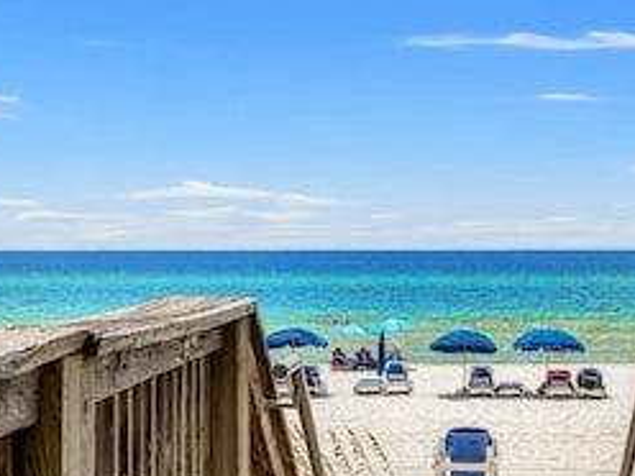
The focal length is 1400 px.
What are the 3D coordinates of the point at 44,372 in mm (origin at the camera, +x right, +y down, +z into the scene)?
(-513, 256, 2760)

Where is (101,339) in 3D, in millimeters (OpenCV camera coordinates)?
(-449, 212, 3030)

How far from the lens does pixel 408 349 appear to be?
46868 millimetres

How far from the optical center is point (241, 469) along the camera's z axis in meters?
5.09

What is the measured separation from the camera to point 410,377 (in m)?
34.3

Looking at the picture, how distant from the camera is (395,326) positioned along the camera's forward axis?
36.4 metres

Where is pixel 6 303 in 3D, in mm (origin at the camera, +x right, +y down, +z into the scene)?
(-16257, 3446, 76834)

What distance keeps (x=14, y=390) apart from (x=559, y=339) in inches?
1263

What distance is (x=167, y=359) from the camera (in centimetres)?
394

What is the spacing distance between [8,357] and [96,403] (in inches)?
25.4

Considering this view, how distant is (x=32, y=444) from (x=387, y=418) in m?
23.5

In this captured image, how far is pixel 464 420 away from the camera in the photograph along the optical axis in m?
25.2

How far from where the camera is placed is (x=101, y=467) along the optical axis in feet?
10.7

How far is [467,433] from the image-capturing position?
54.6ft

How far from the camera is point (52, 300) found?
7827 centimetres
